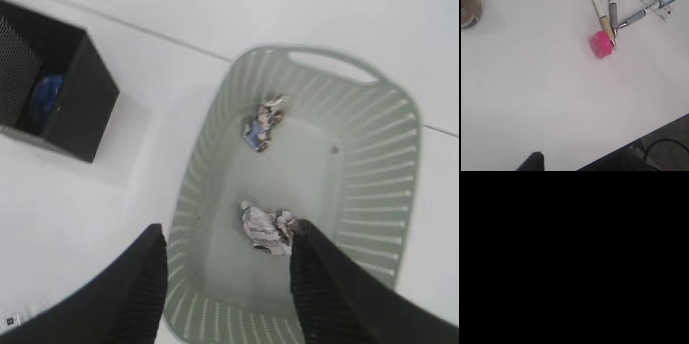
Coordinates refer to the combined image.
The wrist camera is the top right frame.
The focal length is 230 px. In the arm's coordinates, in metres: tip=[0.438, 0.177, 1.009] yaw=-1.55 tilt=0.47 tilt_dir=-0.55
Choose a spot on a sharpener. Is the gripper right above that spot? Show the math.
Sharpener: at (600, 44)
Going straight down, the gripper lands at: (539, 130)
Gap right in the image ≈ 0.086 m
Gap up in the image ≈ 0.129 m
Image right, in the arm's axes = (cos(yaw), sin(yaw)) = (cos(-1.55), sin(-1.55)) = (0.021, -1.000)
Image up, in the arm's axes = (-sin(yaw), cos(yaw)) = (1.000, 0.021)
Move = gap right × image right + gap up × image up = 0.086 × (0.021, -1.000) + 0.129 × (1.000, 0.021) = (0.131, -0.083) m
Target = tip + move = (0.438, 0.177) + (0.131, -0.083) = (0.569, 0.094) m
Distance to move = √(0.131² + (-0.083)²) = 0.155 m
Lined up (within 0.02 m)? 0.155 ≥ 0.02, so no
